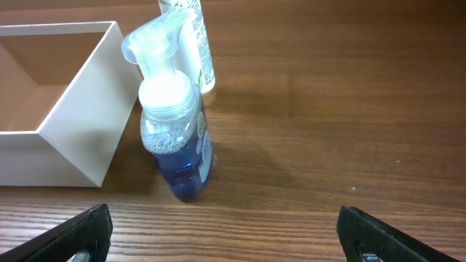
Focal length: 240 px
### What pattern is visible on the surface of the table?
The brown tabletop shows a wood grain pattern of fine streaks.

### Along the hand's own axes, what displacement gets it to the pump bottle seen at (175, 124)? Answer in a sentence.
Your fingertips get to the pump bottle seen at (175, 124) if you move the hand 4.1 cm left, 0.3 cm up and 8.7 cm forward.

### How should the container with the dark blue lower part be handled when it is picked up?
It should be gripped gently around its body and kept upright.

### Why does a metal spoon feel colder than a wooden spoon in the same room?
Metal conducts heat away from the hand more quickly than wood does.

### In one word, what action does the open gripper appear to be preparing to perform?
Grasping

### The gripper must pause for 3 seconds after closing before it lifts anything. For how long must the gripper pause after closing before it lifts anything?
3 seconds

